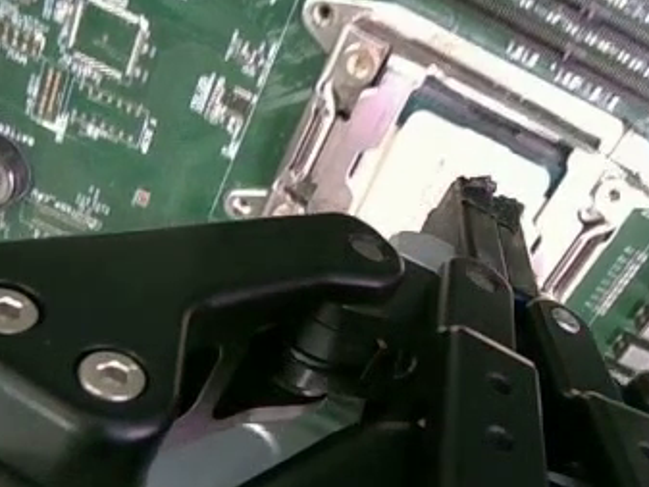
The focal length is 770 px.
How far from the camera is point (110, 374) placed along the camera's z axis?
3.00 inches

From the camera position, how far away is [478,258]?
143 millimetres

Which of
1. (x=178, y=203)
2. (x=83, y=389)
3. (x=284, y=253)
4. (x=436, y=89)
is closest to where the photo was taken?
(x=83, y=389)

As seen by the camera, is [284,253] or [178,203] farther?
[178,203]

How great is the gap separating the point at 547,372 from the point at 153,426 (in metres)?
0.062

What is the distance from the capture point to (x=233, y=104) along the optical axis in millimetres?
195

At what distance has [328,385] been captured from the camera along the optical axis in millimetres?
114

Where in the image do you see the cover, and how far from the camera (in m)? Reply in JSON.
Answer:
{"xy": [364, 62], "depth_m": 0.180}

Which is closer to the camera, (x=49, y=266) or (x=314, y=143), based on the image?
(x=49, y=266)

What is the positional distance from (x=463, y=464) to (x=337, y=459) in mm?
14

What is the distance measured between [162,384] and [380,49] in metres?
0.119

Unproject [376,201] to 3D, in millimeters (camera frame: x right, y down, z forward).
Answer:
(13, -11, 192)

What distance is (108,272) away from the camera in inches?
3.51

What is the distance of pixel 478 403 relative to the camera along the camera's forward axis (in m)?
0.087

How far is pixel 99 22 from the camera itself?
0.630 feet

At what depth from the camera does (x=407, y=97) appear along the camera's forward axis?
0.179m

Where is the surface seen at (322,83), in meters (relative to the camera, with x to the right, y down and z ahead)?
(0.000, -0.038, 0.183)

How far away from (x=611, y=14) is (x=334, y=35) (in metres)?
0.063

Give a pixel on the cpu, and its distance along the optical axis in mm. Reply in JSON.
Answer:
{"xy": [467, 147], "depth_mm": 181}
